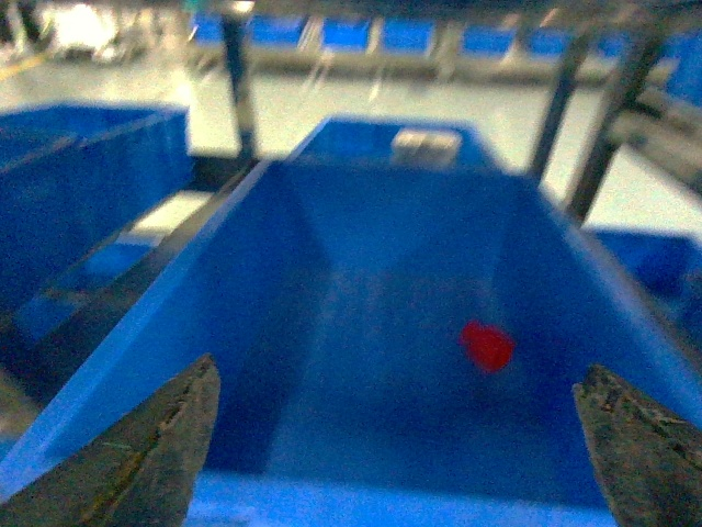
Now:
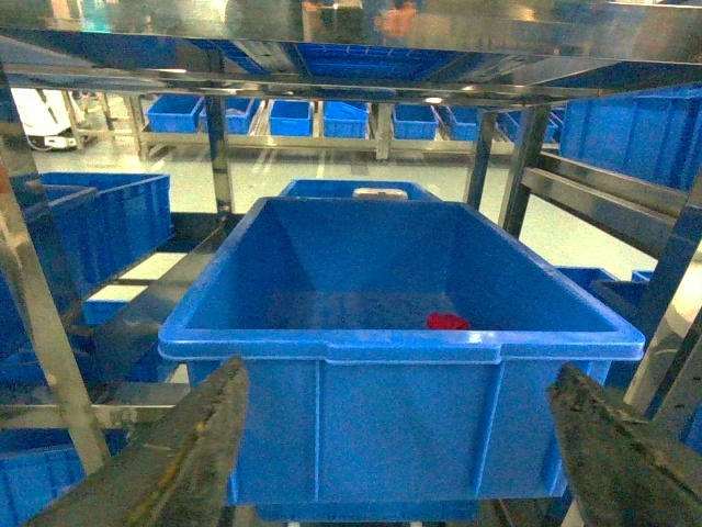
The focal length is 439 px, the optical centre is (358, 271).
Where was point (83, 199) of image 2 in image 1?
[60, 153]
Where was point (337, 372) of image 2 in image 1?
out of view
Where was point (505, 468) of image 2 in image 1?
out of view
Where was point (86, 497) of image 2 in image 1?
on the gripper
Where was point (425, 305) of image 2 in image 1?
[463, 299]
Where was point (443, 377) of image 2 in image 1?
out of view
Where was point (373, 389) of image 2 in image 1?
out of view
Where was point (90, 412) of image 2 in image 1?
hidden
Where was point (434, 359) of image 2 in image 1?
out of view
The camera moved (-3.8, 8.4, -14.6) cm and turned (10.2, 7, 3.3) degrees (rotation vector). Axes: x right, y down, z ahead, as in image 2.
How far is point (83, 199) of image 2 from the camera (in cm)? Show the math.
Same point in image 1: (60, 153)
Lens distortion: small
Corrected for the turn = (60, 153) rotated by (-10.2, -7, -3.3) degrees = (-20, 246)
Parallax in x = -20 − 83 = -103 px
Pixels from centre = -20 − 358 = -378 px
Depth = (focal length × move right − pixels from centre × move ahead) / parallax = (439 × (-3.8) − (-378) × (-14.6)) / (-103) = (-1668.2 − 5518.8) / (-103) = -7187 / (-103) = 69.8 cm
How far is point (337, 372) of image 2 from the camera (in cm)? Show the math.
Same point in image 1: out of view, so can't triangulate
Depth ≈ 31.2 cm
